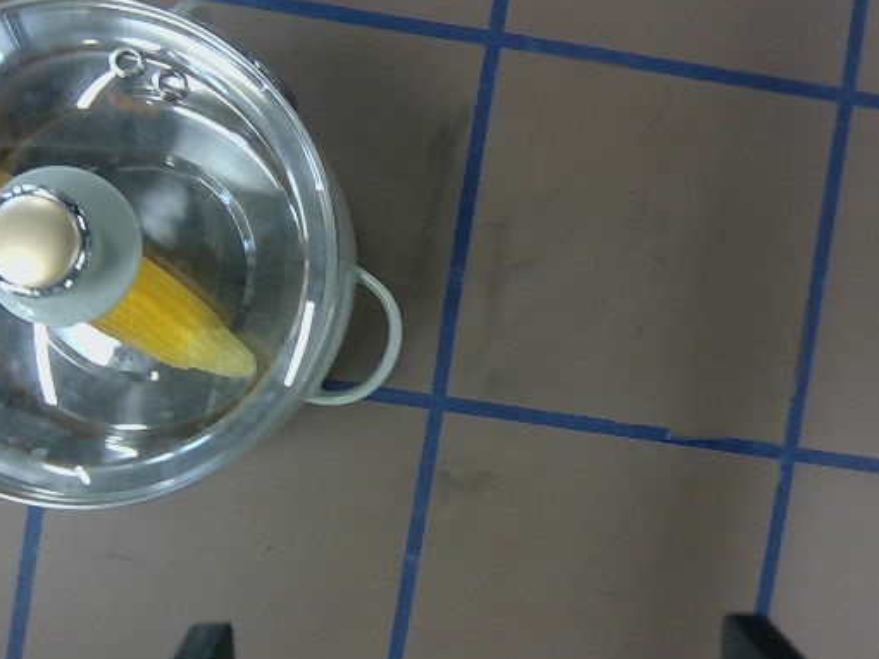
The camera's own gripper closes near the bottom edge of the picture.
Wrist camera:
Looking down the gripper's axis, the fingertips are behind the lid located at (100, 249) by 17.7 cm.
The lateral and vertical move bringing the gripper in line with the lid located at (100, 249) is 14.1 cm left and 8.0 cm up.
Moving straight along its axis, the tool tip reaches the level of the corn located at (161, 318) after 26.2 cm.
Compared with the fingertips, the corn located at (161, 318) sits off to the side by 14.4 cm left.
From the hand camera's perspective, the corn located at (161, 318) is offset from the gripper centerline by 4.6 cm up.
